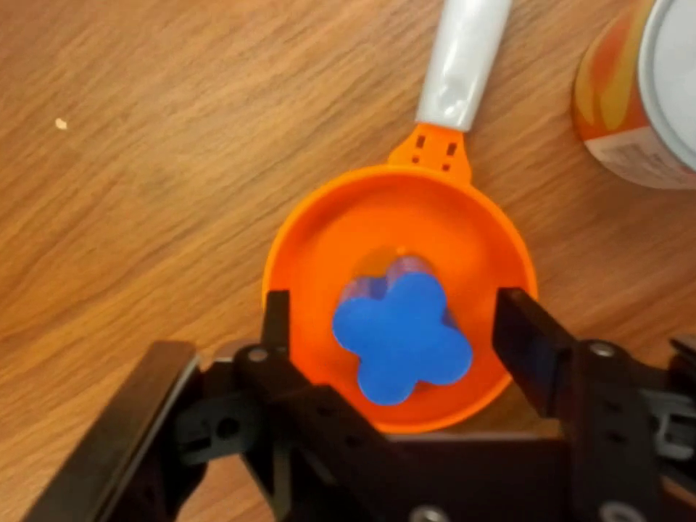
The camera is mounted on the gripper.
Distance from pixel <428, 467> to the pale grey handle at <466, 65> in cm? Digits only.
13.8
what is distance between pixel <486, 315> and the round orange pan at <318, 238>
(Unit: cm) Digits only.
6.8
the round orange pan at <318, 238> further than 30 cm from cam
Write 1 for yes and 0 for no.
0
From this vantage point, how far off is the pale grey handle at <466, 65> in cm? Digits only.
17.8
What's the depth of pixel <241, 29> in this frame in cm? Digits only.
20.1
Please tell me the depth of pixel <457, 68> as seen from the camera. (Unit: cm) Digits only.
17.9
